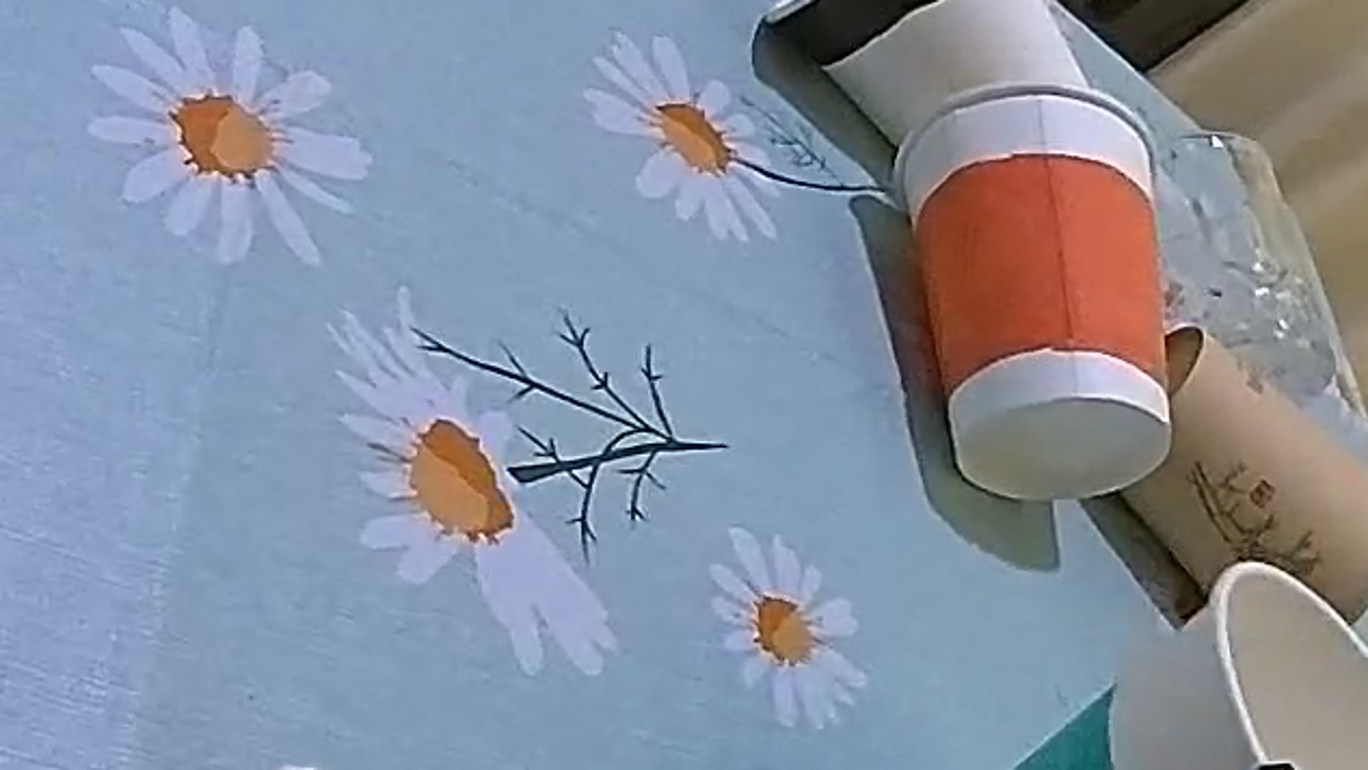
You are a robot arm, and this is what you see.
<question>Discarding the one that sits lower in the picture, which of the orange-sleeved cup near (1023, 191) or the brown paper cup near (1250, 485) is kept?</question>
<answer>the orange-sleeved cup</answer>
<question>If the robot finishes with the brown paper cup near (1250, 485) and moves on to the orange-sleeved cup near (1023, 191), is its sideways motion in the image to the left or right?</question>
<answer>left</answer>
<question>In the camera's image, would moving the orange-sleeved cup near (1023, 191) straight to the right head it toward the brown paper cup near (1250, 485)?</question>
<answer>yes</answer>
<question>If pixel rows were numbered from the bottom of the photo upward, which of the brown paper cup near (1250, 485) or the orange-sleeved cup near (1023, 191) would sit on a lower-numbered row?</question>
<answer>the brown paper cup</answer>
